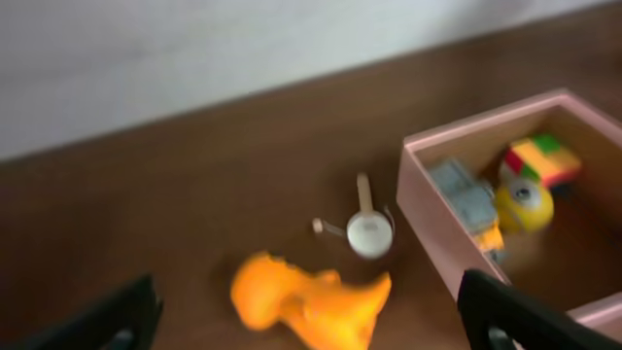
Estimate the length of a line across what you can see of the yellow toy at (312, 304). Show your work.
Real size: about 13.4 cm
Opposite edges: (231, 290), (376, 315)
Size in pixels = sqrt((376 - 231)^2 + (315 - 290)^2) = 147 px
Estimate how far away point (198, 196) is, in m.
0.452
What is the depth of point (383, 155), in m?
0.449
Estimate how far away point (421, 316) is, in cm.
30.2
